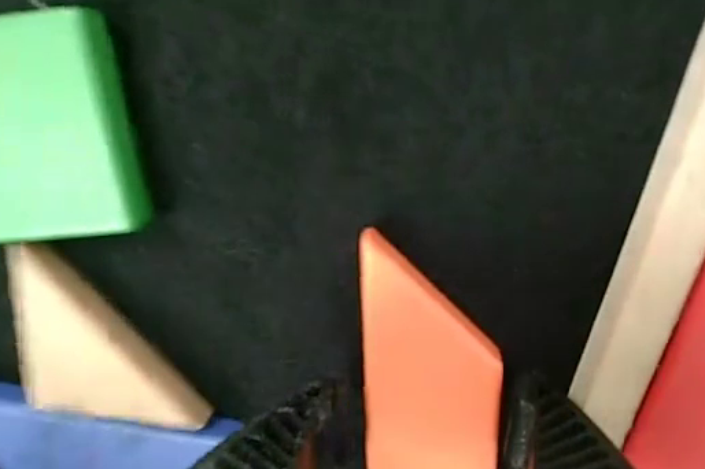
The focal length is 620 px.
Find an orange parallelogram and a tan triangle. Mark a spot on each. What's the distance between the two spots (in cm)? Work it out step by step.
Orange parallelogram: pixel (427, 391), depth ~ 12.0 cm
Tan triangle: pixel (85, 349), depth ~ 12.0 cm
Difference across the image ~ 6.6 cm
Depth difference = 12.0 - 12.0 = 0.0 cm
Distance = sqrt(difference across the image**2 + depth difference**2) = sqrt(6.6**2 + 0.0**2) = 6.6 cm
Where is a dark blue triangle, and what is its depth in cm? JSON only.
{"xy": [66, 450], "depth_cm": 13.1}
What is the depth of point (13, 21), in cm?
9.5
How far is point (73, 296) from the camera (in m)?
0.118
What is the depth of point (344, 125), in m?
0.103
